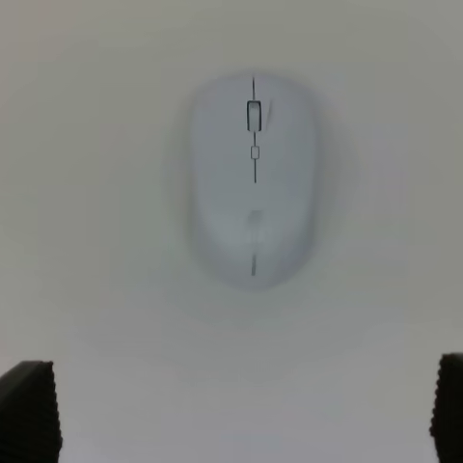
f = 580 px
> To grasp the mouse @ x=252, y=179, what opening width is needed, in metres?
0.064
